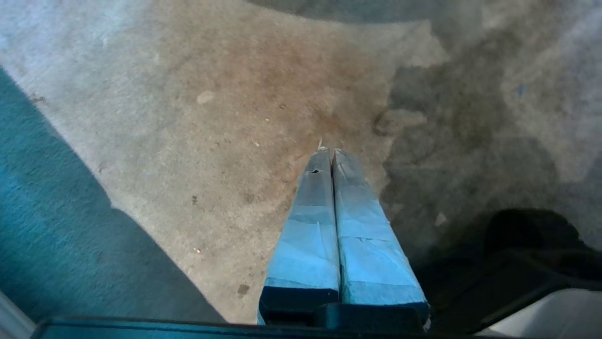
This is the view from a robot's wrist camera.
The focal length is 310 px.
Q: How far off is the point at column 365, row 110 from whoever took this picture? Measure in cm.
A: 47cm
Q: What's the distance between the point at column 583, row 155 and the point at column 174, row 149? Measure in cm.
A: 65cm
Q: The point at column 573, row 145 or the point at column 37, row 313: which one is farther away from the camera?
A: The point at column 37, row 313
Q: What's the z-distance of the point at column 174, row 149 from the camera? Measure in cm.
A: 49cm
Q: From this vantage point, how far off is the point at column 583, row 155? Measure in cm.
A: 48cm
Q: Based on this photo, what's the distance between the point at column 365, row 110 and the point at column 37, row 313? Measure in cm.
A: 70cm
